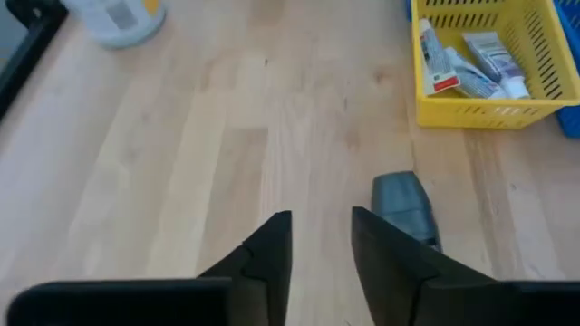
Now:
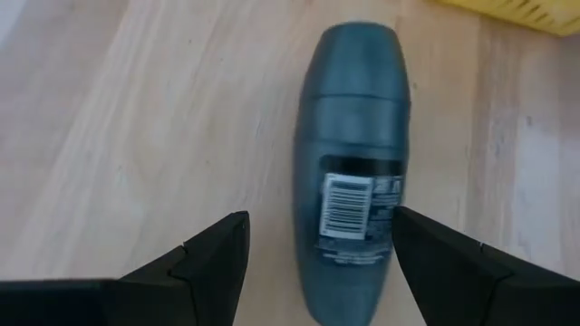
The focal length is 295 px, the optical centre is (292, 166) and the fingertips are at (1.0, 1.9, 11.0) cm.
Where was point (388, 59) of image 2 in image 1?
[412, 186]
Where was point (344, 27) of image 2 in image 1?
[385, 176]
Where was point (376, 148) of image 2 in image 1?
[418, 234]
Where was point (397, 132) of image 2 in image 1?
[428, 224]
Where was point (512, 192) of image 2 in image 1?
[516, 238]
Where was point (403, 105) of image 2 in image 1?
[426, 208]
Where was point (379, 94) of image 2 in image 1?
[412, 208]
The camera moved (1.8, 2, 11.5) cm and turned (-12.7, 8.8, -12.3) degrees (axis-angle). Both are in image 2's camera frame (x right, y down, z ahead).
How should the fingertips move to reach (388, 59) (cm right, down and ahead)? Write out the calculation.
In image 1: (412, 186)
Lens distortion: small
With the camera's turn undone = (412, 186) rotated by (12.7, -8.8, 12.3) degrees = (362, 141)
Disparity in y = 141 - 59 = 82 px
Pixels from centre = 141 - 166 = -25 px
Depth = (focal length * move down - pixels from centre * move ahead) / disparity = (295 * 2 - (-25) * 11.5) / 82 = (590 - (-287.5)) / 82 = 877.5 / 82 = 10.7 cm
Right of the camera = (x - centre x) * depth / focal length = (388 - 292) * 10.7 / 295 = 3.5 cm
Down from the camera = (y - centre y) * depth / focal length = (59 - 166) * 10.7 / 295 = -3.9 cm
From the fingertips = (right, down, depth) - fingertips = (3.5, -3.9, 10.7) - (1.0, 1.9, 11.0) = (2.5, -5.8, -0.3) cm
Between the fingers? no
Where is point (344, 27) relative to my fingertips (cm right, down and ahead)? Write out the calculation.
In image 1: (385, 176)
Lens distortion: small
With the camera's turn undone = (385, 176) rotated by (12.7, -8.8, 12.3) degrees = (341, 126)
Disparity in y = 126 - 27 = 99 px
Pixels from centre = 126 - 166 = -40 px
Depth = (focal length * move down - pixels from centre * move ahead) / disparity = (295 * 2 - (-40) * 11.5) / 99 = (590 - (-460)) / 99 = 1050 / 99 = 10.6 cm
Right of the camera = (x - centre x) * depth / focal length = (344 - 292) * 10.6 / 295 = 1.9 cm
Down from the camera = (y - centre y) * depth / focal length = (27 - 166) * 10.6 / 295 = -5.0 cm
From the fingertips = (right, down, depth) - fingertips = (1.9, -5.0, 10.6) - (1.0, 1.9, 11.0) = (0.9, -6.9, -0.4) cm
Between the fingers? no
